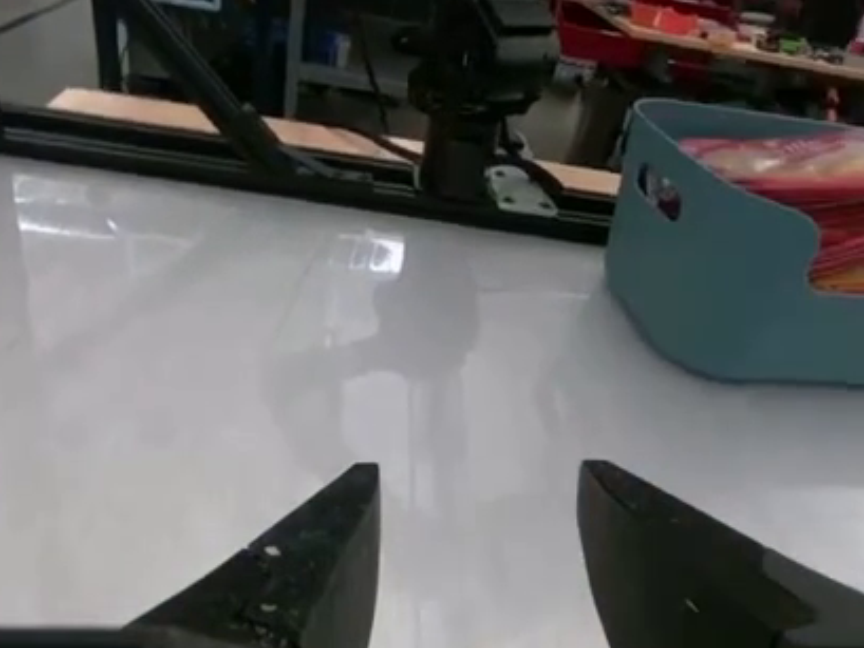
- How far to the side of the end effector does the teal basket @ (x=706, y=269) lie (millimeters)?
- Right 152 mm.
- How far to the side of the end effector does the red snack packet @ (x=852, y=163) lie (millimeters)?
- Right 250 mm.
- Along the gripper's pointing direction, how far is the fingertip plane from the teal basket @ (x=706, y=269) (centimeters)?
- 27.8 cm.
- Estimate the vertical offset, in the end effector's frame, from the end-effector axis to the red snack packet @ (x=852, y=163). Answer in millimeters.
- Up 30 mm.
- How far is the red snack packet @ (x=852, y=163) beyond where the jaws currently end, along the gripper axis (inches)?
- 12.8 in.
